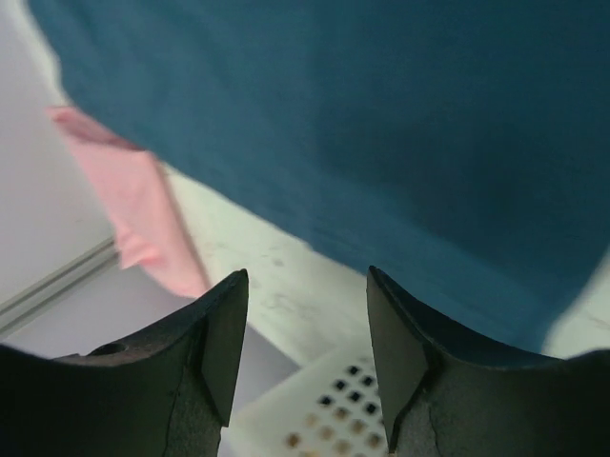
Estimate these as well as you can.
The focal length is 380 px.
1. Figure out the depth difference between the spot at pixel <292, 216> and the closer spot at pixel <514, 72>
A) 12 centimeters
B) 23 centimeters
A)
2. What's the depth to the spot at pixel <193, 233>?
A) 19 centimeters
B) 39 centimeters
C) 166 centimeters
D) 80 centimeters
B)
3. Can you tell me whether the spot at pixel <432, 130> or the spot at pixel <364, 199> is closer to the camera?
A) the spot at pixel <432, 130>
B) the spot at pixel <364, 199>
A)
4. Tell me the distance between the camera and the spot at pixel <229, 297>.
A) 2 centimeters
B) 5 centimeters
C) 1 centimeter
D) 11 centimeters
D)
